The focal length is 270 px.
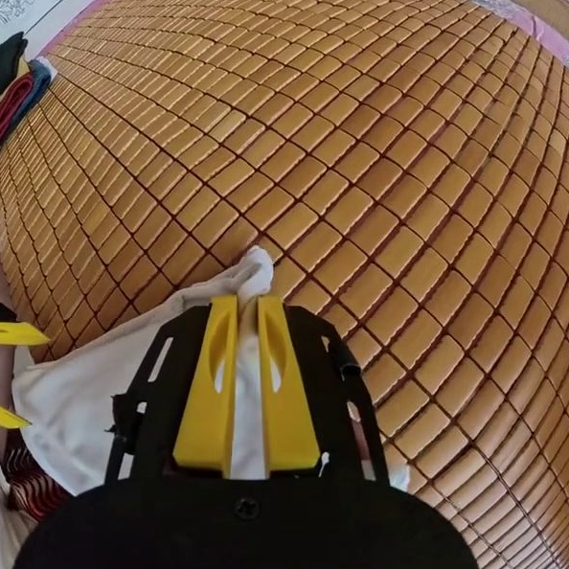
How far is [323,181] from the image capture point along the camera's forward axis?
0.18 meters

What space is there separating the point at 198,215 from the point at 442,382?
7.96 inches

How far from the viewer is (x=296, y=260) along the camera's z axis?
175 mm

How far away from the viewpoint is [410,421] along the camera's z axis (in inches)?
5.69

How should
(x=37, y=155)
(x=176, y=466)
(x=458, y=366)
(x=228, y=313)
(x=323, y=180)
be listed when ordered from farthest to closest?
(x=37, y=155) → (x=323, y=180) → (x=458, y=366) → (x=228, y=313) → (x=176, y=466)

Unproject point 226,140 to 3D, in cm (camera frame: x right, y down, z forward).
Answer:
(-4.5, -12.1, 20.3)

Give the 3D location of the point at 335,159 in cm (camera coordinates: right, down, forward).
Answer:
(4.0, -9.2, 18.8)

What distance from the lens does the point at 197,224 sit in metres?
0.19

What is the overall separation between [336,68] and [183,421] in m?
0.29

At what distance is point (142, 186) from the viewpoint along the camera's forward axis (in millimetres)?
206

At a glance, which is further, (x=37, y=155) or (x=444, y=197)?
(x=37, y=155)

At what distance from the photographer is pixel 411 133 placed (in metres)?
0.18

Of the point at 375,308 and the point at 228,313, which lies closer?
the point at 228,313

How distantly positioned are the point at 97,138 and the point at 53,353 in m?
0.24

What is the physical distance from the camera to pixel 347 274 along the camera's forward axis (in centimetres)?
16.9

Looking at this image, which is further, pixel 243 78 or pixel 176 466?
pixel 243 78

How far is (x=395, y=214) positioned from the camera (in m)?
0.17

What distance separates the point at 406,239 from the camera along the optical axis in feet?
0.56

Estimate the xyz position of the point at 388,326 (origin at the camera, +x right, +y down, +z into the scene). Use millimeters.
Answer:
(64, 25, 159)

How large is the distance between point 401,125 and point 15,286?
0.44 meters

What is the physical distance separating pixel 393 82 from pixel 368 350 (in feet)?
0.74

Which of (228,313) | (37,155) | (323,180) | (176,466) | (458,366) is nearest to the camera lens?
(176,466)

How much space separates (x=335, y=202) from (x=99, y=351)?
21.1cm
